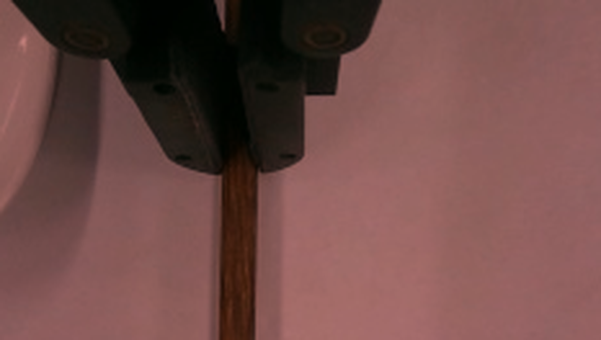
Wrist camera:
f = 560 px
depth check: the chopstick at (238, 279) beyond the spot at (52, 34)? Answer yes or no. yes
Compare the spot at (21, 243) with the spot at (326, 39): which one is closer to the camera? spot at (326, 39)
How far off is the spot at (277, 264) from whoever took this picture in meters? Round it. 0.11
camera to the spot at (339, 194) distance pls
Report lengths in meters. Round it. 0.11
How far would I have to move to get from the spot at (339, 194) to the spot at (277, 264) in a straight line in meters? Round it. 0.02
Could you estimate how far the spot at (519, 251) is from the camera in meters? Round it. 0.11
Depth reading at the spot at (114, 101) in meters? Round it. 0.11
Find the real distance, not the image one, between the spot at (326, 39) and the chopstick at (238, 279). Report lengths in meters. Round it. 0.06
